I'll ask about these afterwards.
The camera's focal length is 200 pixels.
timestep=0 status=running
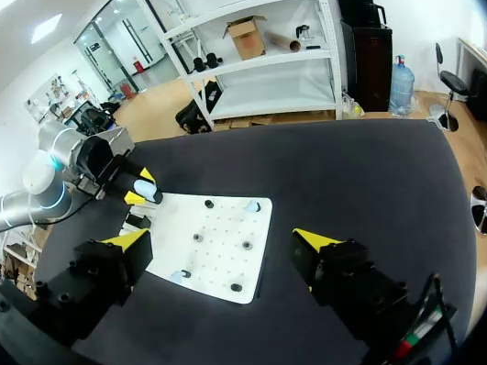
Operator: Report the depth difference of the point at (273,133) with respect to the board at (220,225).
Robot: 0.093m
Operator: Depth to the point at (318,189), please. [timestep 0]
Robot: 0.285m
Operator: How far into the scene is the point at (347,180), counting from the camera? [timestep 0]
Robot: 0.275m
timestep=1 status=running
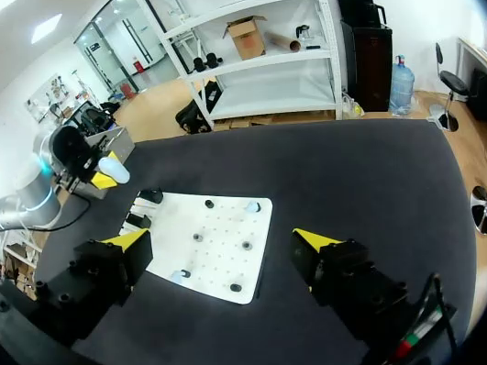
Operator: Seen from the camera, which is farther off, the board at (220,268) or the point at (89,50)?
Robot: the point at (89,50)
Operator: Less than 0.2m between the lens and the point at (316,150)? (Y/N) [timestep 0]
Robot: N
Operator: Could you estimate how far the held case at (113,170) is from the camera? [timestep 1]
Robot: 0.242m
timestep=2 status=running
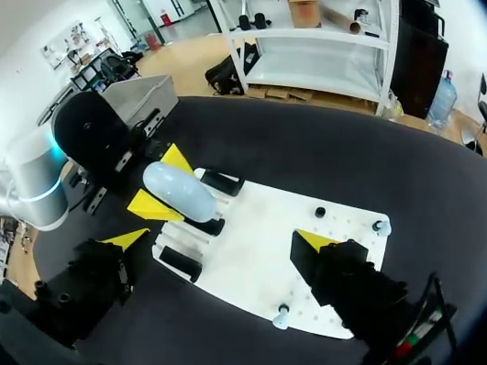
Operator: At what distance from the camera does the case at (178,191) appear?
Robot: 0.115m
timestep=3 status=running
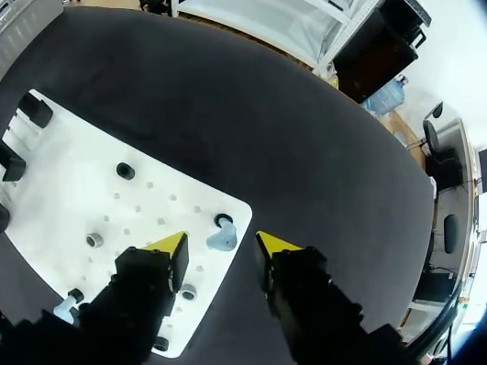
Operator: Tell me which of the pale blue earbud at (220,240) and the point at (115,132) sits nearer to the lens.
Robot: the pale blue earbud at (220,240)
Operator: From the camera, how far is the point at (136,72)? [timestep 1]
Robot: 3.224m
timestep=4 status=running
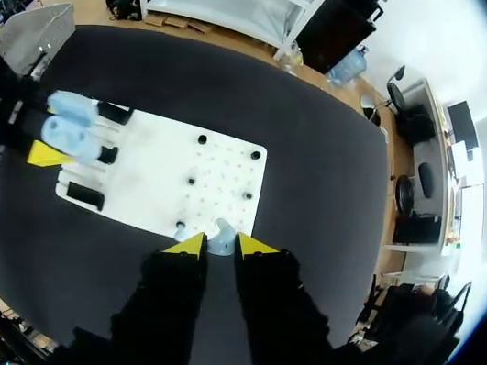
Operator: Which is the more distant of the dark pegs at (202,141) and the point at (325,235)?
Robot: the point at (325,235)
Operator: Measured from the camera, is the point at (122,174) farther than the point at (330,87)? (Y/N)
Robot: N
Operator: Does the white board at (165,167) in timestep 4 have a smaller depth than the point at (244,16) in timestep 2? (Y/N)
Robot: Y
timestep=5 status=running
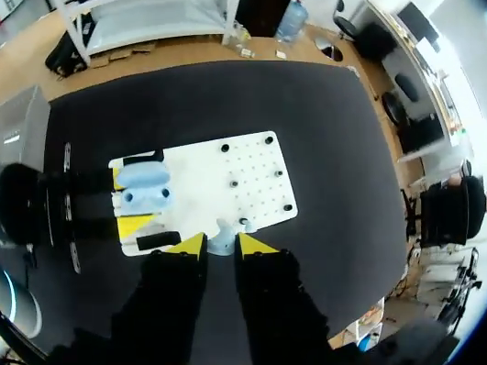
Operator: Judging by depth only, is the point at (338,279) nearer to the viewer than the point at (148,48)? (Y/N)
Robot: Y
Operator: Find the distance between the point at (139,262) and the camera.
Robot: 0.256m
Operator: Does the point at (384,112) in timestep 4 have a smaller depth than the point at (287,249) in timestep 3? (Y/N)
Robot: N
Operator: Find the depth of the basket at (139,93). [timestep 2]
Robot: 0.470m
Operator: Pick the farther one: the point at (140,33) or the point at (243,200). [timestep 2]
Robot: the point at (140,33)
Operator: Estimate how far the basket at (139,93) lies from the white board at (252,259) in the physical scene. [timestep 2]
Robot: 0.535m
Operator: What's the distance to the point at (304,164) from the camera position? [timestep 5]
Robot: 0.354m
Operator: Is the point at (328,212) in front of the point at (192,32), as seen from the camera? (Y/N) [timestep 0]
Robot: Y
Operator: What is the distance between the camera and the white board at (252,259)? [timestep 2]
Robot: 0.221m
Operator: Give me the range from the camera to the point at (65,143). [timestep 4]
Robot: 0.091m
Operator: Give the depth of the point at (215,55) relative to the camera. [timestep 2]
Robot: 2.142m
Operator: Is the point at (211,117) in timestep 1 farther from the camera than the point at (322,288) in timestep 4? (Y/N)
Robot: Y
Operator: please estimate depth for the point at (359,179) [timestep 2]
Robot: 0.238m
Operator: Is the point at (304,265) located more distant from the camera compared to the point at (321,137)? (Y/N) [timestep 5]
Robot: N
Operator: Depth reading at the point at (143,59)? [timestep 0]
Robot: 2.935m
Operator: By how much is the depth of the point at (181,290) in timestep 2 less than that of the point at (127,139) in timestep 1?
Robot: 0.302m
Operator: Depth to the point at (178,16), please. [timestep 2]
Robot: 2.487m
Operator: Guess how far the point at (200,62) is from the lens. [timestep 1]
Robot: 1.231m
